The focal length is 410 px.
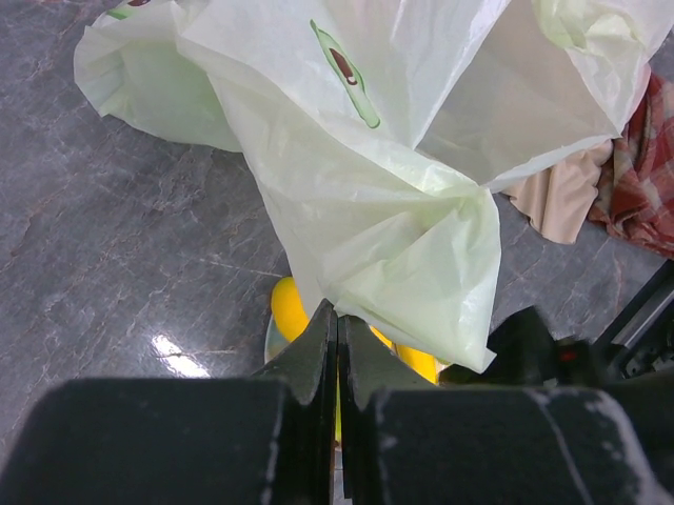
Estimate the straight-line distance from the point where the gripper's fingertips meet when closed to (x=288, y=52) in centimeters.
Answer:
10.3

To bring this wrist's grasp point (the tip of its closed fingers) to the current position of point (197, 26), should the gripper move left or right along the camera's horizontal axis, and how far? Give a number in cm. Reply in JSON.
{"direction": "left", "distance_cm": 5.8}

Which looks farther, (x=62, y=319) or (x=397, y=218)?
(x=62, y=319)

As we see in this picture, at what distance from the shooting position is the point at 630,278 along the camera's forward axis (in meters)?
0.54

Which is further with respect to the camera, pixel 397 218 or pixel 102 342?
pixel 102 342

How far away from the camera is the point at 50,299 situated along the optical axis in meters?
0.34

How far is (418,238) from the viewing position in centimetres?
13.6

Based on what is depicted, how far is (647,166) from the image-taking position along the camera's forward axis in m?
0.50

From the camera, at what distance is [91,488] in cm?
2.9

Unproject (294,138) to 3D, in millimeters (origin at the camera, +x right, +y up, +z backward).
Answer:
(-19, 44, -158)

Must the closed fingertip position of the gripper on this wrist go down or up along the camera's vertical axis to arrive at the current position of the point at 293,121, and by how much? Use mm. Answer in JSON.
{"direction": "up", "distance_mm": 69}

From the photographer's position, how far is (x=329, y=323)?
0.385ft

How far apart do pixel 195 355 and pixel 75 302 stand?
0.357 feet

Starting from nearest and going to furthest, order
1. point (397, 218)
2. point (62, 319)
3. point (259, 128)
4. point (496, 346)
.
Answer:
point (397, 218)
point (259, 128)
point (496, 346)
point (62, 319)

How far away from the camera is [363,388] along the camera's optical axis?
0.237 feet

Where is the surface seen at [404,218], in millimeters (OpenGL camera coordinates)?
(21, 12, -142)

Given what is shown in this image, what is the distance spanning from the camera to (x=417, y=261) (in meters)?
0.13

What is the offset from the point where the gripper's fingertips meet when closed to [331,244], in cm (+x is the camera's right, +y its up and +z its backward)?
(-0.3, 2.2, -0.5)

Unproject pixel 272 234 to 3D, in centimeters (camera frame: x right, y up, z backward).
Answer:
(-6.7, 1.9, -39.4)

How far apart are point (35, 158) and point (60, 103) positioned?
5.0cm

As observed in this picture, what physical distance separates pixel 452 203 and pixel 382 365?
73 millimetres

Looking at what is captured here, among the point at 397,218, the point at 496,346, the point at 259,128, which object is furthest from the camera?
the point at 496,346

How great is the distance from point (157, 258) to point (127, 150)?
9.7 cm

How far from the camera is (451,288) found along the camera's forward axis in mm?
126

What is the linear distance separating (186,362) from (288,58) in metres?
0.30

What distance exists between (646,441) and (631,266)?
1.416 ft
